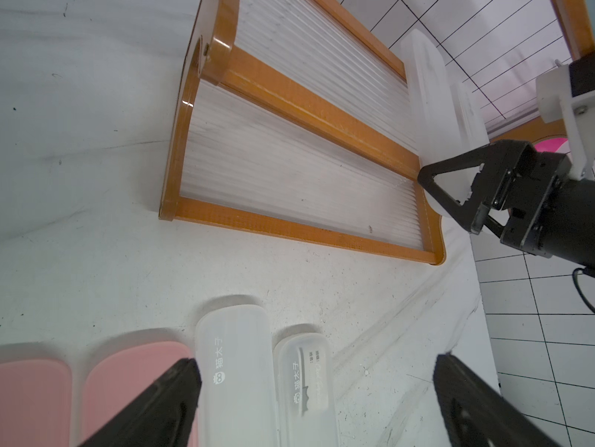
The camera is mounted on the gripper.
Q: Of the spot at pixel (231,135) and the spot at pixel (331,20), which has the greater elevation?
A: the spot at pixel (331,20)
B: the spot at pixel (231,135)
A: A
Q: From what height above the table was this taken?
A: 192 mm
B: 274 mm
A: B
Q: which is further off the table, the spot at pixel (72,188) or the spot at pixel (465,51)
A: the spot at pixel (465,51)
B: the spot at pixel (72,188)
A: A
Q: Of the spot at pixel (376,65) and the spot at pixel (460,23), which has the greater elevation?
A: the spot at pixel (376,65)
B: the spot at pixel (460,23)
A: B
